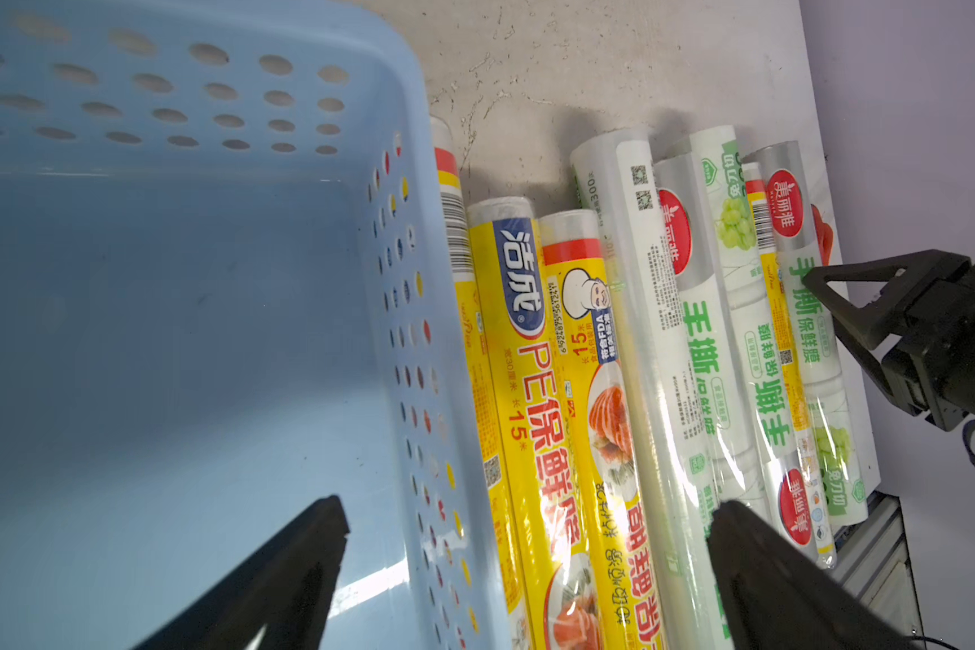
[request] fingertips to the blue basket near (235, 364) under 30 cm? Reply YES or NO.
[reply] YES
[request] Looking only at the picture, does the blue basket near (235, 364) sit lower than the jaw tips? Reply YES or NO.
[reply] NO
